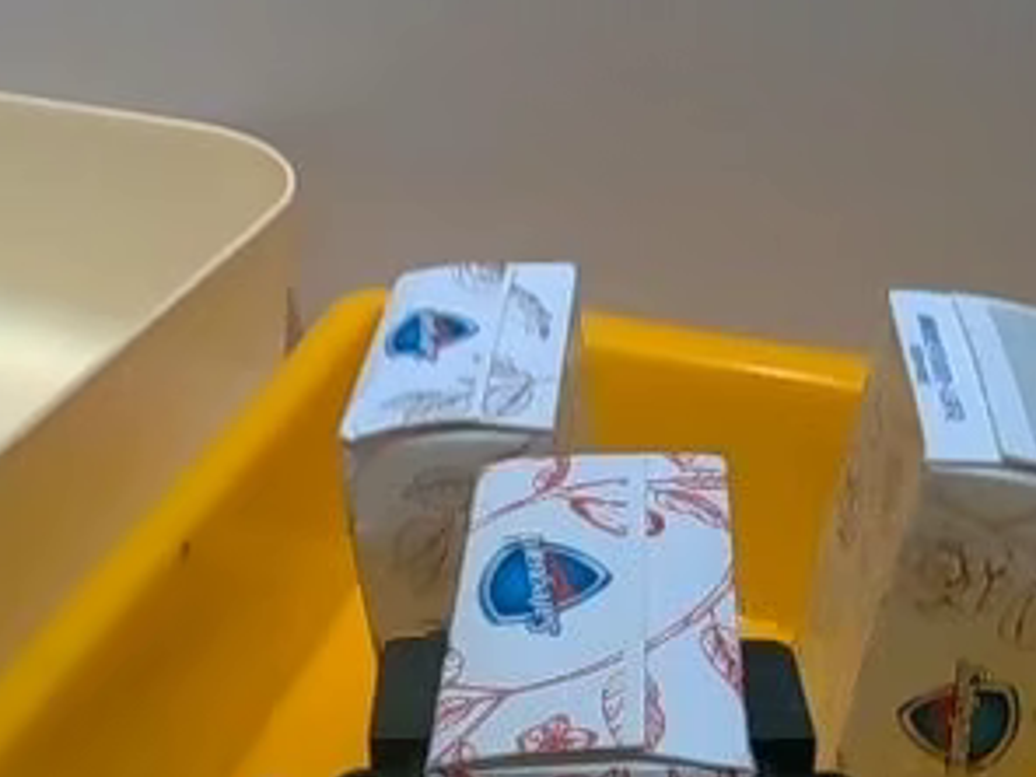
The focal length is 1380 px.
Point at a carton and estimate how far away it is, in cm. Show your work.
Location: (586, 764)
Endpoints: (434, 721), (738, 713)
Span in pixels = √((738 - 434)² + (721 - 713)²) = 304 px
Real span ≈ 3.4 cm
Depth = focal length · real span / span in pixels = 1380 · 3.4 / 304 = 15.4 cm
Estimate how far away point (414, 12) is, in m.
0.362
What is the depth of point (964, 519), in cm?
21.2
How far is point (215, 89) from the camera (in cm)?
39.3
